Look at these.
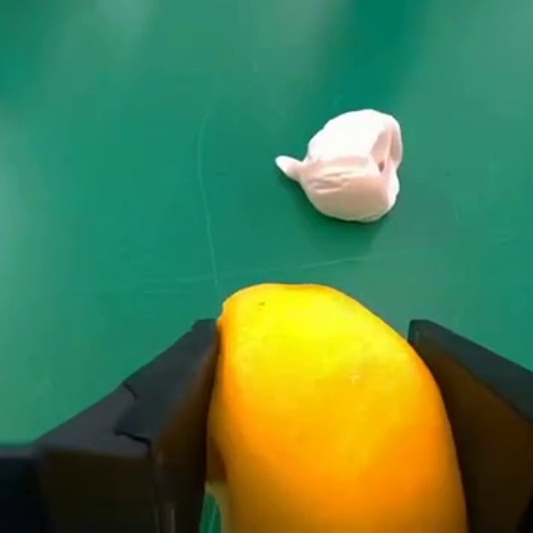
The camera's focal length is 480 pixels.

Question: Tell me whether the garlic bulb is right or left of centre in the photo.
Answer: right

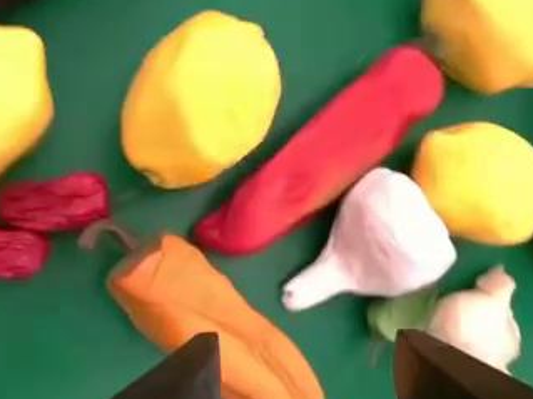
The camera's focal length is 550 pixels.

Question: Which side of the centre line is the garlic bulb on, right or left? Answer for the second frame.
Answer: right

